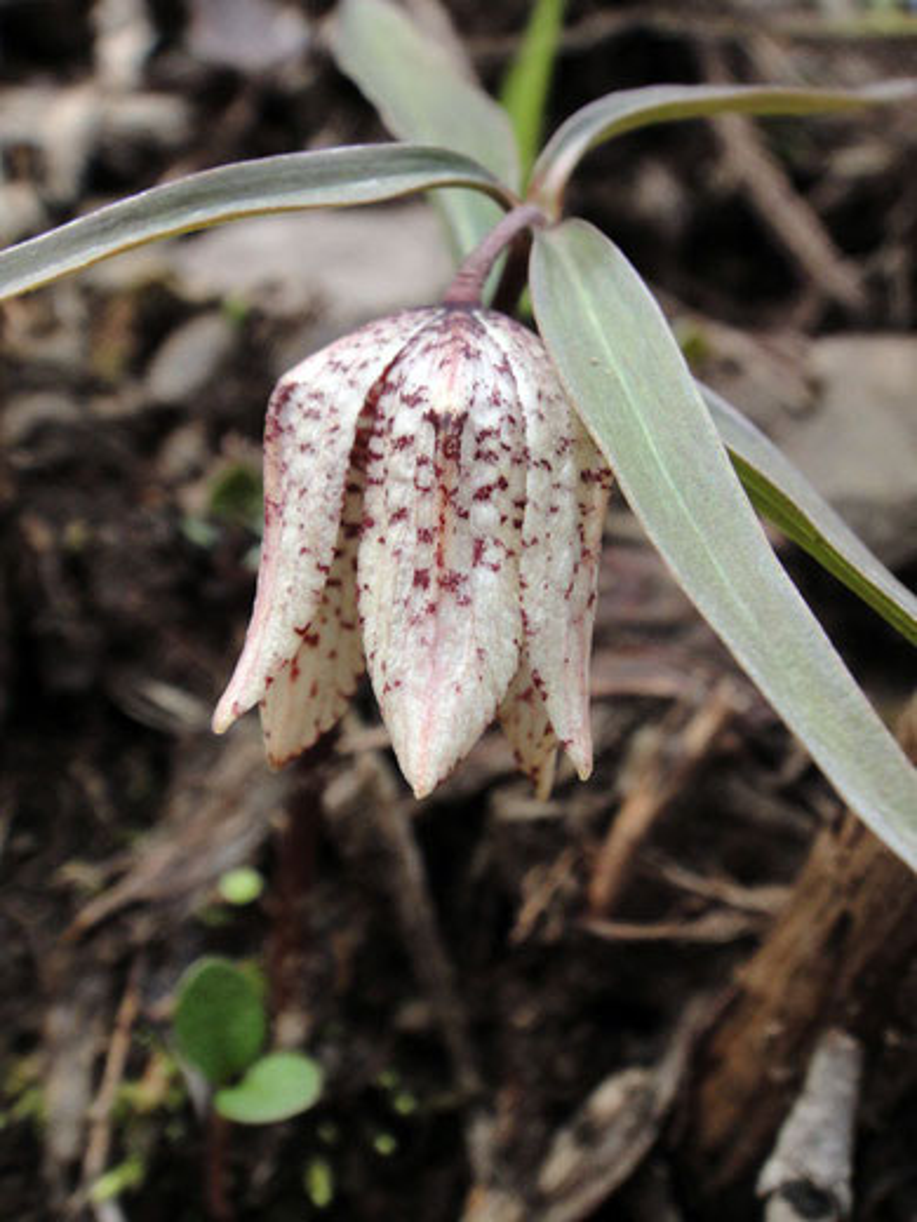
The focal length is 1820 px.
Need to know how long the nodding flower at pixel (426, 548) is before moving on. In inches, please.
It's 1 inch long.
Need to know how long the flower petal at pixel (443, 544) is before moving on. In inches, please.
It's 1 inch long.
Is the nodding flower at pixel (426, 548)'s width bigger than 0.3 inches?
Yes
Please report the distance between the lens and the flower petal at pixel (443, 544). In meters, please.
Maybe 0.10 meters.
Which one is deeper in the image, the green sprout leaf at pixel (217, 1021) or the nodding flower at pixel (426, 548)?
The green sprout leaf is more distant.
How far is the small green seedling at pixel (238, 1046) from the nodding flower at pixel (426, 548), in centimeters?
Close to 4 centimeters.
